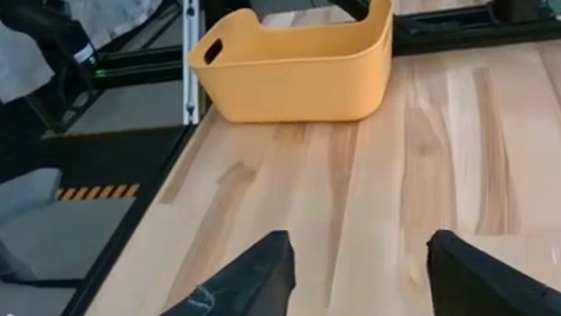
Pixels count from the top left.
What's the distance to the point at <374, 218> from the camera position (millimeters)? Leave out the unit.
344

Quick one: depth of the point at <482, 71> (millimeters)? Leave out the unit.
466

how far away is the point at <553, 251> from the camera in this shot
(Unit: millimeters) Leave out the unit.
277

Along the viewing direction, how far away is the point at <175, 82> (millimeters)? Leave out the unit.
649

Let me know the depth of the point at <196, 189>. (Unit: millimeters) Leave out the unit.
432

